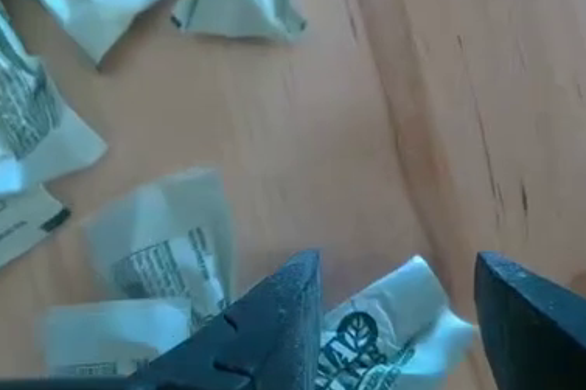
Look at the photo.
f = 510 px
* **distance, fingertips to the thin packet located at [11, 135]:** 3.4 inches.
